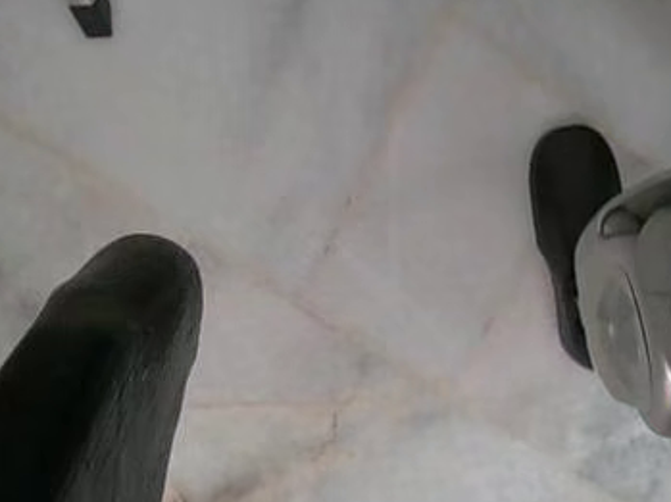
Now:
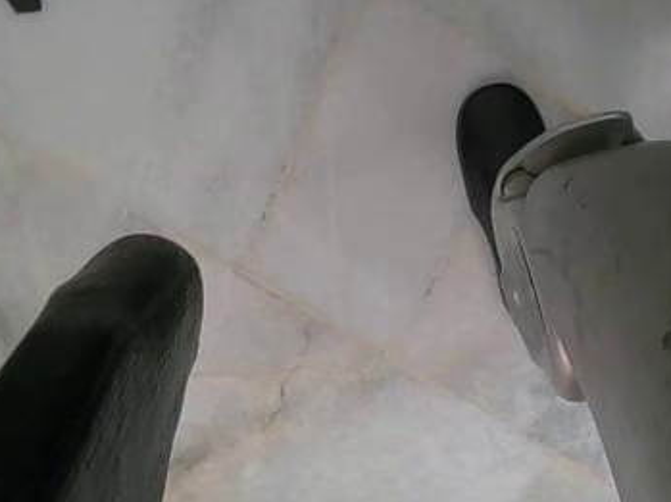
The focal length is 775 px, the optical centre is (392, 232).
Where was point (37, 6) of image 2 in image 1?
[108, 32]
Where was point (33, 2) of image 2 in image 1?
[105, 28]
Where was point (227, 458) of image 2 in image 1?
[276, 488]
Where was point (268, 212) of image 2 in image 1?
[329, 245]
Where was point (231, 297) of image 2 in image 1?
[288, 327]
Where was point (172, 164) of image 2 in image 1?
[235, 194]
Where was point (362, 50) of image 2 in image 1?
[431, 89]
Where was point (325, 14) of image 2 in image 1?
[397, 52]
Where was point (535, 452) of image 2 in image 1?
[584, 492]
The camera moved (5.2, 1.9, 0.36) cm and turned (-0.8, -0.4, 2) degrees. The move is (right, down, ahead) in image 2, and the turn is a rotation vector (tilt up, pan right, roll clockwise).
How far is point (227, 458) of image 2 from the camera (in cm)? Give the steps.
Same point in image 1: (276, 488)
Lens distortion: small
Without the rotation = (276, 488) rotated by (0.8, 0.4, -2) degrees = (291, 480)
Parallax in x = 291 - 227 = 64 px
Pixels from centre = 291 - 392 = -101 px
Depth = (focal length × move right - pixels from centre × move ahead) / parallax = (775 × 5.2 - (-101) × 0.36) / 64 = (4030 - (-36.36)) / 64 = 4066.36 / 64 = 63.5 cm
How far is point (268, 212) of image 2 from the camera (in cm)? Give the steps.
Same point in image 1: (329, 245)
Lens distortion: small
Without the rotation = (329, 245) rotated by (0.8, 0.4, -2) degrees = (335, 236)
Parallax in x = 335 - 268 = 67 px
Pixels from centre = 335 - 392 = -57 px
Depth = (focal length × move right - pixels from centre × move ahead) / parallax = (775 × 5.2 - (-57) × 0.36) / 67 = (4030 - (-20.52)) / 67 = 4050.52 / 67 = 60.5 cm
